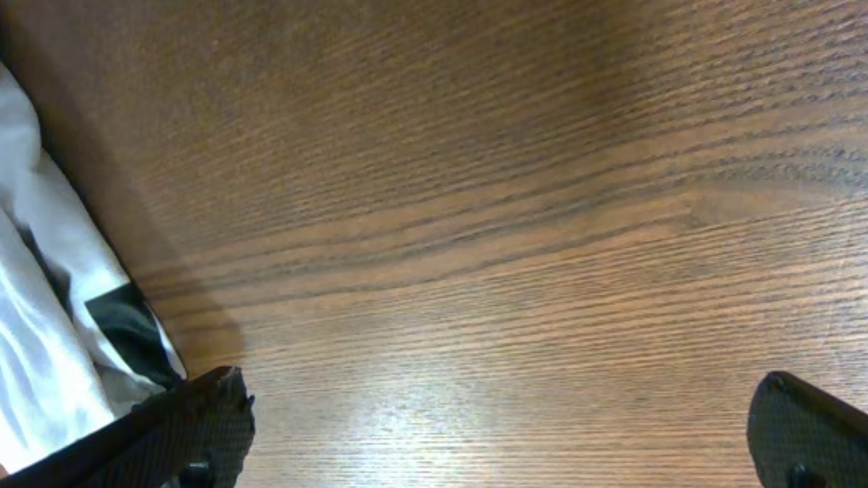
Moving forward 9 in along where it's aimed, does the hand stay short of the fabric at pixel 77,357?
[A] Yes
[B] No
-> [B] No
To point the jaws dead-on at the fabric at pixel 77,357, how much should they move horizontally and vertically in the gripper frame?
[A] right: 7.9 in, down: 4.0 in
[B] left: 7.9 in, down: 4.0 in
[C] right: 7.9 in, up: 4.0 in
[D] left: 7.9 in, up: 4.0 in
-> [B] left: 7.9 in, down: 4.0 in
